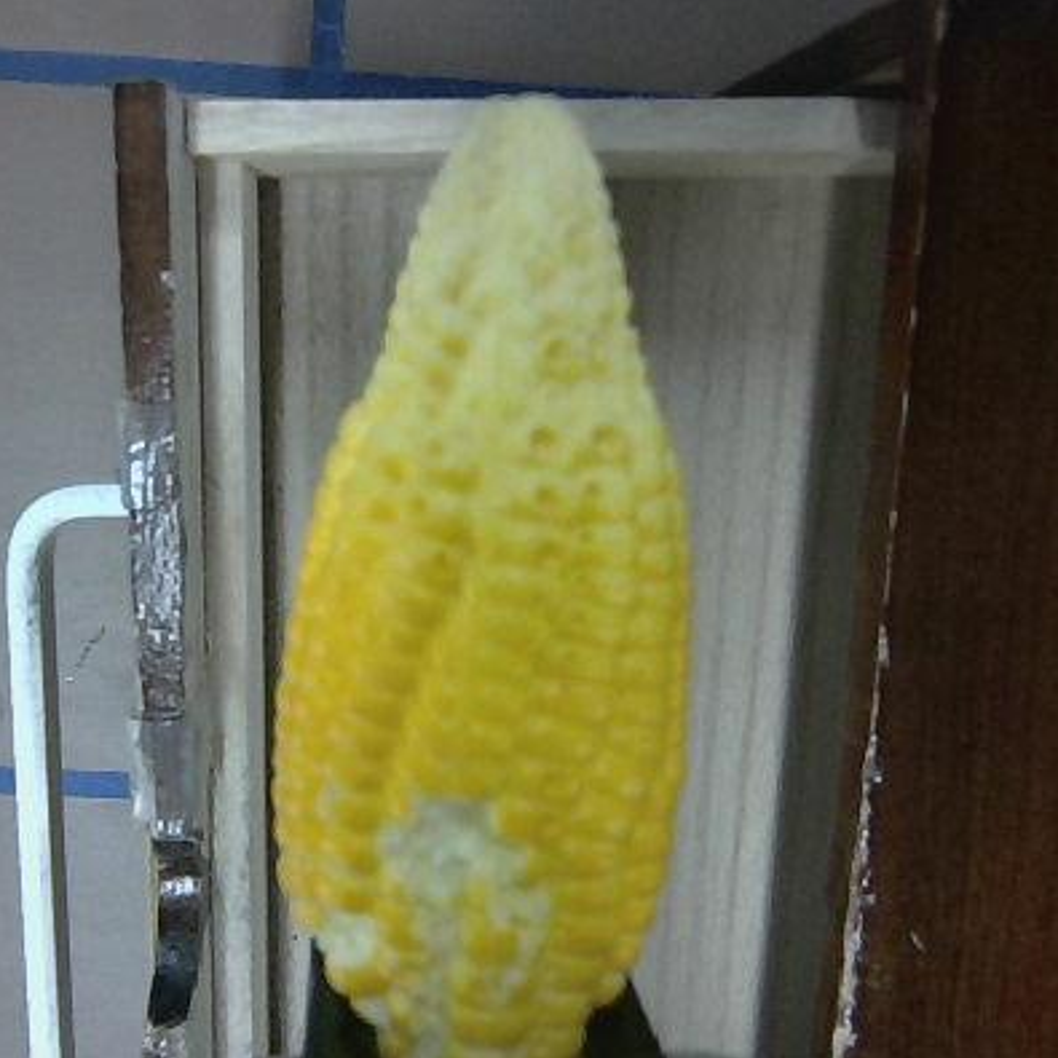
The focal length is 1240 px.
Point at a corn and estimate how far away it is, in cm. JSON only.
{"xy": [483, 681], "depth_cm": 11.8}
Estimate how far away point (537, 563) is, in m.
0.118
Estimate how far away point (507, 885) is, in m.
0.120
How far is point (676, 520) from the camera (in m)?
0.125
